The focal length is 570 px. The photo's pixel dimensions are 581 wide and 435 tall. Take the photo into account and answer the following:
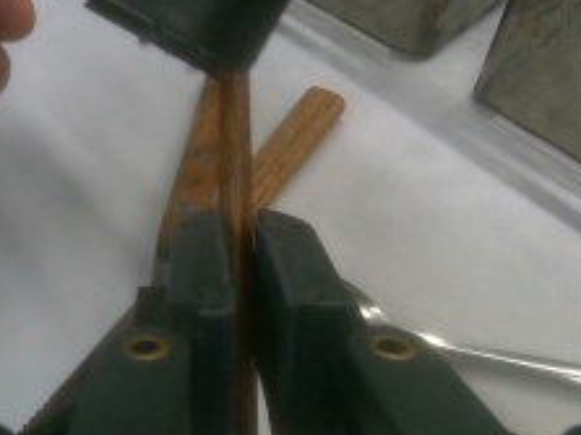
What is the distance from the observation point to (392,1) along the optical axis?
240mm

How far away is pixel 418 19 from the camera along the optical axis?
0.24 m

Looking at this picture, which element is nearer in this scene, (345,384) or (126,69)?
(345,384)

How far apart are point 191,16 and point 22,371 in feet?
0.41

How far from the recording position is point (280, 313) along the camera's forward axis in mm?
77

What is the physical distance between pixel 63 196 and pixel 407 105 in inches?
5.50

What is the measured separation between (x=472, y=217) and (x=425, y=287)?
34mm

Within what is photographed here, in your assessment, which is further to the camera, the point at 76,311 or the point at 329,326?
the point at 76,311

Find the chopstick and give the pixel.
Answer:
(233, 149)

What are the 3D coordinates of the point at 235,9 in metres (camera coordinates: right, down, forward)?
(-0.009, -0.033, 0.088)

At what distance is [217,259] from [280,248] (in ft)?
0.03

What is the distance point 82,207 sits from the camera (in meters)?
0.20

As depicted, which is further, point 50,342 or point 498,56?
point 498,56

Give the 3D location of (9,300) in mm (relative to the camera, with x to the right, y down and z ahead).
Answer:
(-93, 28, 174)

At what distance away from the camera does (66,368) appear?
163 mm

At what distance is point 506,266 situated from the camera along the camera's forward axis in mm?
196

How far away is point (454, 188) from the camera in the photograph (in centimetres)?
21.4

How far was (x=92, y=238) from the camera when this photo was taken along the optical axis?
0.19 meters
